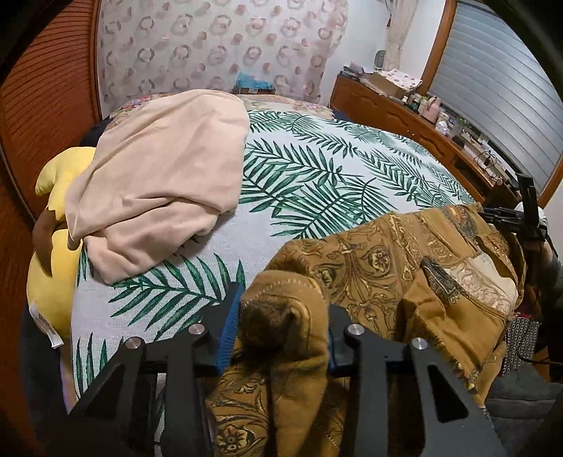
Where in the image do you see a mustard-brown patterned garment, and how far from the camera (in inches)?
(405, 274), 5.6 inches

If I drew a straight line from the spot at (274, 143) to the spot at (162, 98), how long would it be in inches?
7.2

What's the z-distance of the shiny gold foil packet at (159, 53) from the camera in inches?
shiny gold foil packet not found

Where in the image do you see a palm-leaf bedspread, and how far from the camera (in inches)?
(334, 176), 9.2 inches

